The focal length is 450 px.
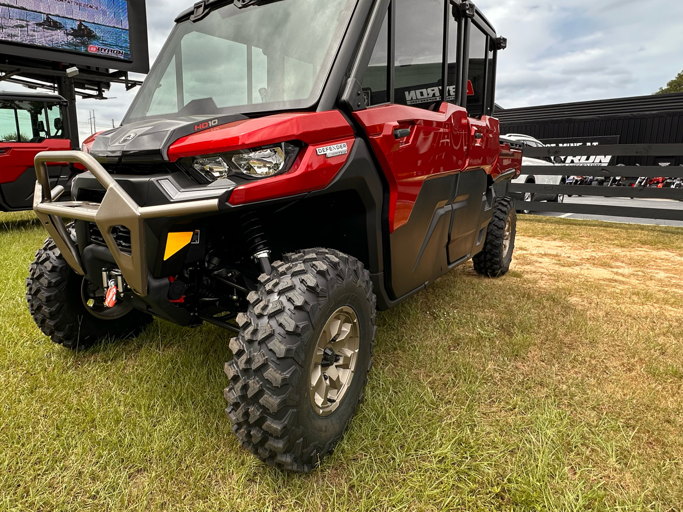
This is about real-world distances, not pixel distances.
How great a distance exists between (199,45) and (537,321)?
292cm

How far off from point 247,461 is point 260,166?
1.20 metres

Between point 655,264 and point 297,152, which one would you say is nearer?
point 297,152

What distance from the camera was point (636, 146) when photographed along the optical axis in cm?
762

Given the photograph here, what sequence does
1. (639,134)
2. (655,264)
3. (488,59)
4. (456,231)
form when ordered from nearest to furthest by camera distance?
1. (456,231)
2. (488,59)
3. (655,264)
4. (639,134)

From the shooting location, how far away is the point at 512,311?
362 centimetres

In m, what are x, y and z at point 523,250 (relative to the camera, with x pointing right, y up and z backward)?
(2.47, 0.09, -6.36)

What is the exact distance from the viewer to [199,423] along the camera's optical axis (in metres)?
2.03

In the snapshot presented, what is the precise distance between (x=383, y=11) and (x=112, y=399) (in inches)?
90.5

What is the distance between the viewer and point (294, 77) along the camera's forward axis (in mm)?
1983

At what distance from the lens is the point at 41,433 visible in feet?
6.20

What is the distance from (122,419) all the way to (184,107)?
1.58m

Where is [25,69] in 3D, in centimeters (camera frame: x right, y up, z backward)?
(-850, 500, -1127)

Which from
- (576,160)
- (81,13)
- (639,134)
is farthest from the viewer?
(639,134)

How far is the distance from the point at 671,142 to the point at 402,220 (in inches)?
1249

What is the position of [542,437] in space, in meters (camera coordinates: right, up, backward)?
(0.86, -0.78, -2.04)

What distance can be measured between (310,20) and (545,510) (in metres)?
2.22

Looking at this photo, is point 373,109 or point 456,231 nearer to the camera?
point 373,109

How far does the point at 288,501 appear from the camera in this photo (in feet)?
5.46

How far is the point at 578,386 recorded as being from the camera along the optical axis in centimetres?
251

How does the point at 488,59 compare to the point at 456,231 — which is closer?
the point at 456,231

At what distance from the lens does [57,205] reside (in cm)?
189

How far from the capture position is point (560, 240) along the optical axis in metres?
7.16
